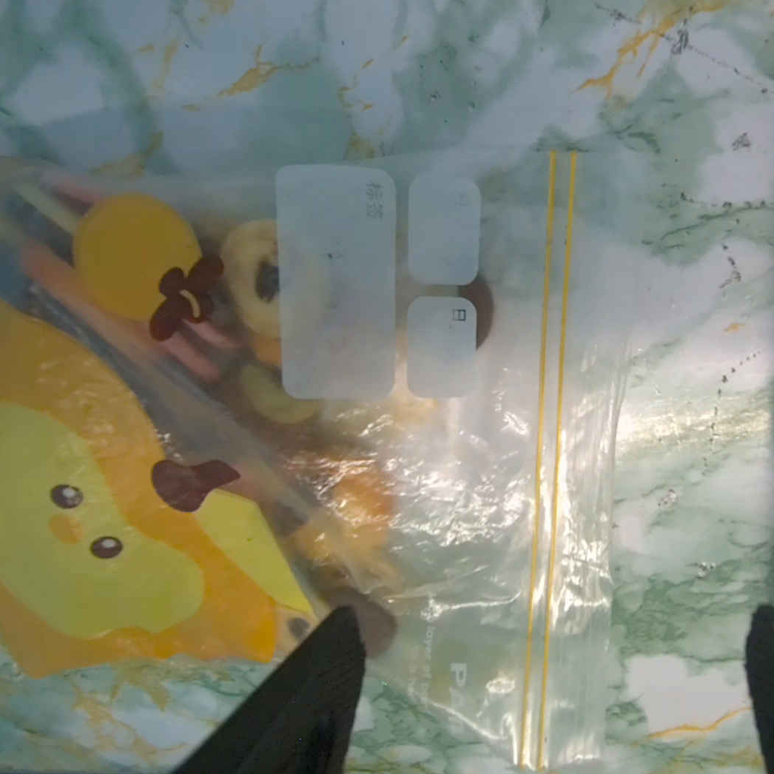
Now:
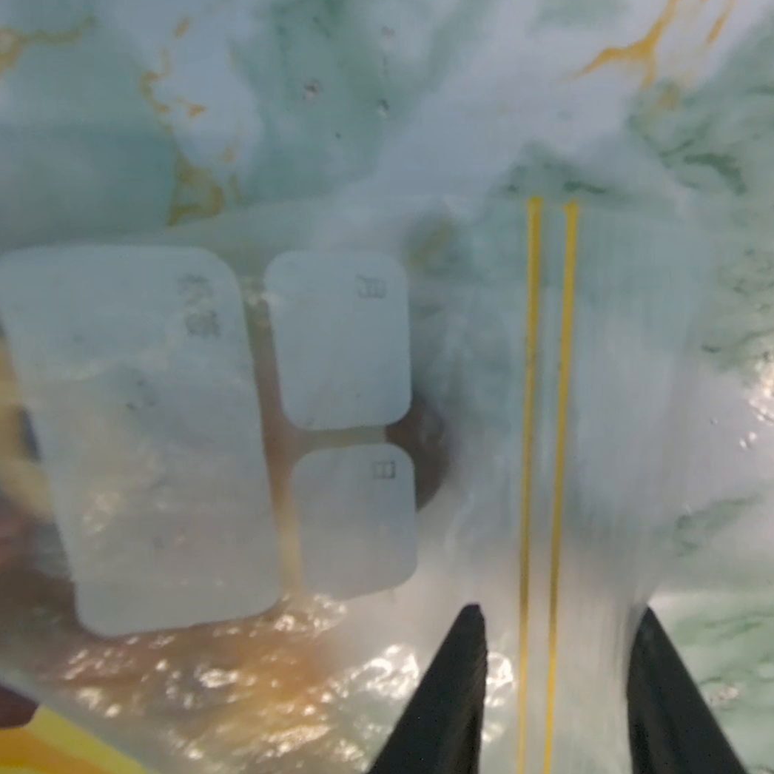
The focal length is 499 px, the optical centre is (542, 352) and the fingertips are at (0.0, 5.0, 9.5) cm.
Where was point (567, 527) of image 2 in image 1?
[567, 368]
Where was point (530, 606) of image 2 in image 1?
[543, 425]
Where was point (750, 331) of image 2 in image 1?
[667, 231]
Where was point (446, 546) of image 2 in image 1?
[492, 375]
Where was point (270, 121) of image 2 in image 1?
[408, 113]
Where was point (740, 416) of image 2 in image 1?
[665, 284]
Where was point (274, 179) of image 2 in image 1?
[406, 144]
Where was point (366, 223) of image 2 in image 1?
[461, 163]
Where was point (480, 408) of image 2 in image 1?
[516, 284]
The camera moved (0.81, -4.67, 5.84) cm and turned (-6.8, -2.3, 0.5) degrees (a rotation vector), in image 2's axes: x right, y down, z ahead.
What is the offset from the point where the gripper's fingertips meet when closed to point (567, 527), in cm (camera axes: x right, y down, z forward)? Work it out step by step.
In image 1: (567, 368)
Lens distortion: small
Without the rotation = (567, 368) rotated by (6.8, 2.3, -0.5) degrees = (587, 308)
Parallax in y = 308 - 527 = -219 px
Pixels from centre = 308 - 352 = -44 px
Depth = (focal length * move down - pixels from centre * move ahead) / parallax = (499 * (-4.67) - (-44) * 5.84) / (-219) = (-2330.33 - (-256.96)) / (-219) = -2073.37 / (-219) = 9.5 cm
Right of the camera: about 0.5 cm
Down from the camera: about 3.1 cm
Offset = (right, down, depth) - fingertips = (0.5, 3.1, 9.5) - (0.0, 5.0, 9.5) = (0.5, -1.9, 0.0) cm
Would the fingertips close on that exact spot? maybe
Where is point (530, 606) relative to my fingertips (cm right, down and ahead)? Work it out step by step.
In image 1: (543, 425)
Lens distortion: small
Without the rotation = (543, 425) rotated by (6.8, 2.3, -0.5) degrees = (563, 365)
Parallax in y = 365 - 606 = -241 px
Pixels from centre = 365 - 352 = 13 px
Depth = (focal length * move down - pixels from centre * move ahead) / parallax = (499 * (-4.67) - 13 * 5.84) / (-241) = (-2330.33 - 75.92) / (-241) = -2406.25 / (-241) = 10.0 cm
Right of the camera: about -0.3 cm
Down from the camera: about 4.8 cm
Offset = (right, down, depth) - fingertips = (-0.3, 4.8, 10.0) - (0.0, 5.0, 9.5) = (-0.3, -0.2, 0.5) cm
Would the fingertips close on that exact spot? maybe
